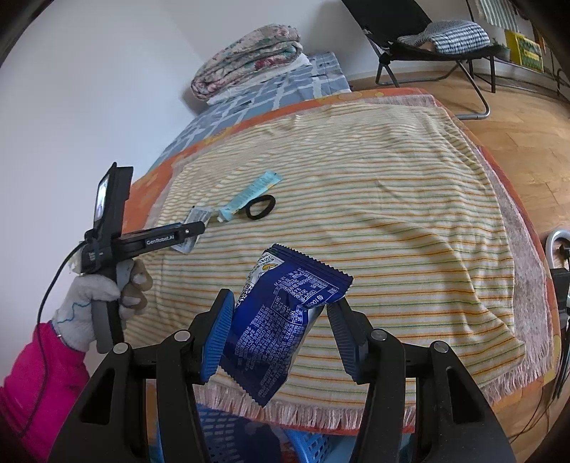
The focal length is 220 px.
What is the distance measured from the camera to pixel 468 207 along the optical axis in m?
0.169

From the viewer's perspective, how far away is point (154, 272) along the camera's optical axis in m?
0.307

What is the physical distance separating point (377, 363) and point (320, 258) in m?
0.151

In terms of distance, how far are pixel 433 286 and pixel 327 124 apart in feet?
1.047

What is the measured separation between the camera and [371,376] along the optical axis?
5.9cm

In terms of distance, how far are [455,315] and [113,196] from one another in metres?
0.334

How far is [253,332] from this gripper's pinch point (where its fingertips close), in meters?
0.035

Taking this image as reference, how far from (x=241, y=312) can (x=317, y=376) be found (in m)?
0.099

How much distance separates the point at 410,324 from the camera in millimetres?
142

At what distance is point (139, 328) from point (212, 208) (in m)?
0.222

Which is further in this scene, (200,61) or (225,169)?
(200,61)

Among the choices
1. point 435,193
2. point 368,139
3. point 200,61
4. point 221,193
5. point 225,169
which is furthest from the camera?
point 200,61

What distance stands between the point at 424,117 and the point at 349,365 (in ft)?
1.276

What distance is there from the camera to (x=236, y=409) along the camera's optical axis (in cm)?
15.5

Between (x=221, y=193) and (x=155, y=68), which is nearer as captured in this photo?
(x=221, y=193)

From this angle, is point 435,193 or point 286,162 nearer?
point 435,193

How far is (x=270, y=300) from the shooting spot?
0.337 ft

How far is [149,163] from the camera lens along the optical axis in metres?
0.951

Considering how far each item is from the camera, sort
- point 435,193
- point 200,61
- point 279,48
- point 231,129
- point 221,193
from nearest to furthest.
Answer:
1. point 435,193
2. point 221,193
3. point 231,129
4. point 279,48
5. point 200,61

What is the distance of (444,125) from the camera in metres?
0.246

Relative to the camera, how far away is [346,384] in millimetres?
136

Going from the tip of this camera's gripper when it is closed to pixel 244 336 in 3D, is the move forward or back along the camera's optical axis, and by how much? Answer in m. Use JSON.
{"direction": "back", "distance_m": 0.029}

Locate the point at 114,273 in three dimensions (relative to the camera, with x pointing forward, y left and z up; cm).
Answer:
(18.1, 17.6, -3.9)

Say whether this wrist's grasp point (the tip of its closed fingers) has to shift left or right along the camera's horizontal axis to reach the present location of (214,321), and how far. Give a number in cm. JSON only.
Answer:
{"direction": "left", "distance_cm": 2.9}

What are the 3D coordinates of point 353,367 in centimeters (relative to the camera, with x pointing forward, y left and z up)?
(6.7, -2.7, -4.8)

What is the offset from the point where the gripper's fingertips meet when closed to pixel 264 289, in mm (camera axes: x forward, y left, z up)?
(-21, 9, 10)

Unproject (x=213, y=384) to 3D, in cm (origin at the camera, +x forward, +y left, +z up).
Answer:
(17.6, 6.7, -14.7)
